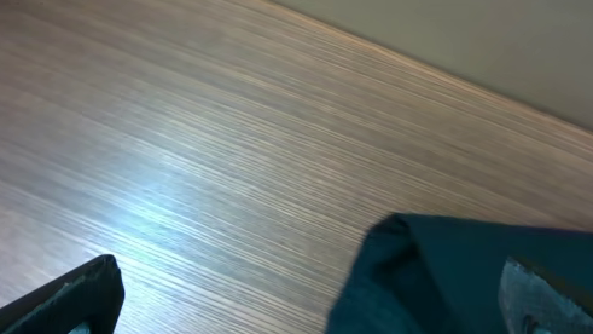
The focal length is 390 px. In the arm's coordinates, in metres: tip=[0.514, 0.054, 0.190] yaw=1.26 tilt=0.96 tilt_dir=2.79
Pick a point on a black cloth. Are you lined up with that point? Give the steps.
Black cloth: at (417, 305)
Spot straight below the gripper: (294, 324)
Offset right in the picture ≈ 0.070 m
Offset up in the picture ≈ 0.008 m
Picture right, in the arm's axes = (cos(yaw), sin(yaw)) = (cos(1.26), sin(1.26)) = (0.306, 0.952)
Picture up, in the arm's axes = (-sin(yaw), cos(yaw)) = (-0.952, 0.306)
Move = offset right * picture right + offset up * picture up = 0.070 * (0.306, 0.952) + 0.008 * (-0.952, 0.306) = (0.014, 0.069) m
New position = tip + move = (0.514, 0.054) + (0.014, 0.069) = (0.528, 0.123) m
Length of the move = sqrt(0.014^2 + 0.069^2) = 0.070 m
Lined up (within 0.02 m)? 0.070 >= 0.02, so no
